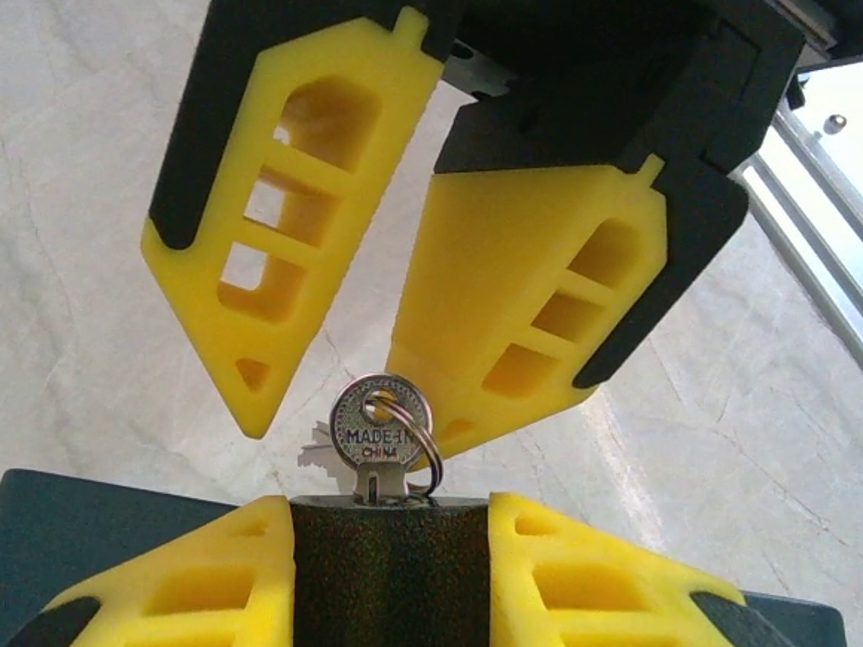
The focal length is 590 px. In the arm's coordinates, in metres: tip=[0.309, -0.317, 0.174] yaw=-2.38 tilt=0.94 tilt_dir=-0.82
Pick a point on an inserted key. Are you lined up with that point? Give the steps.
Inserted key: pixel (380, 430)
Where the gripper would land if it went straight down: (393, 533)
Error right in the picture ≈ -0.002 m
Error up in the picture ≈ 0.015 m
Picture right, in the arm's axes = (cos(yaw), sin(yaw)) = (cos(-2.38), sin(-2.38)) = (-0.724, -0.690)
Picture up, in the arm's axes = (-sin(yaw), cos(yaw)) = (0.690, -0.724)
Move = error right × picture right + error up × picture up = -0.002 × (-0.724, -0.690) + 0.015 × (0.690, -0.724) = (0.012, -0.009) m
New position = tip + move = (0.309, -0.317) + (0.012, -0.009) = (0.321, -0.326) m
Distance to move = √(0.012² + (-0.009)²) = 0.015 m
Lined up (within 0.02 m)? 0.015 < 0.02, so yes
